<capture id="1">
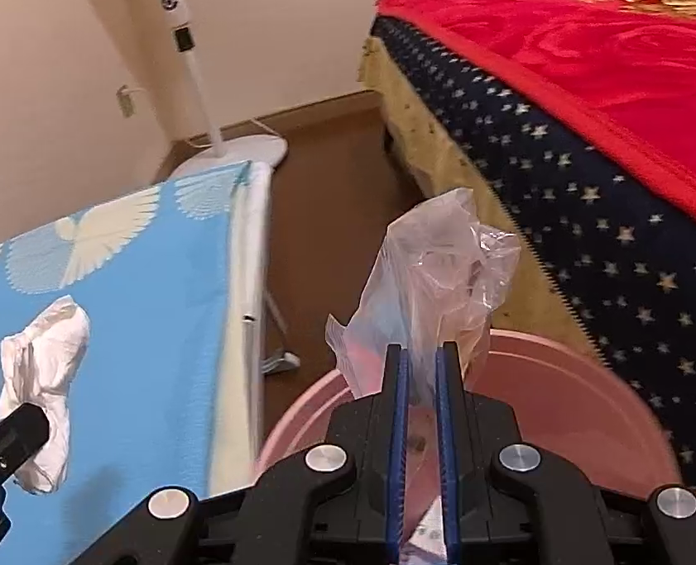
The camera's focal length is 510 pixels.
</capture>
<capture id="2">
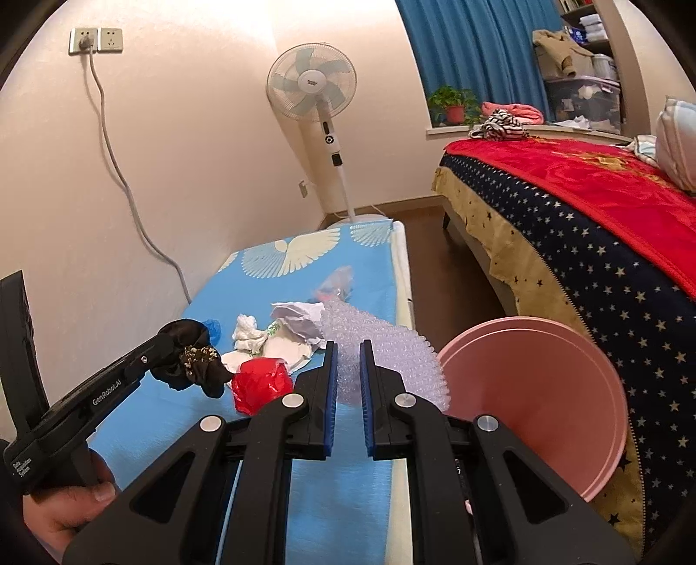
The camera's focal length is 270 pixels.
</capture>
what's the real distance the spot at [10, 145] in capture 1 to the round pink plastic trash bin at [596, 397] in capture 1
About 95.7 cm
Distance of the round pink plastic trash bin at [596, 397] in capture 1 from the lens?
About 29.7 cm
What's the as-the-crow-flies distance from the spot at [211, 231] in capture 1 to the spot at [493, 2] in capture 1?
About 49.5 cm
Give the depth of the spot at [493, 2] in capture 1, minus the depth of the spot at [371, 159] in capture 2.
-85.4 cm
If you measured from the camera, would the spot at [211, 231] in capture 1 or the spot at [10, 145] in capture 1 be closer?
The spot at [211, 231] in capture 1
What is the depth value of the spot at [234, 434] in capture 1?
About 31.2 cm
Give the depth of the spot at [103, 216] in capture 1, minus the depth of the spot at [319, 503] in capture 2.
46.3 cm
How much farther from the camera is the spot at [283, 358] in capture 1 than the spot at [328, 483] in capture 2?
62.7 cm
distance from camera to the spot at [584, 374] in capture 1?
About 30.3 cm
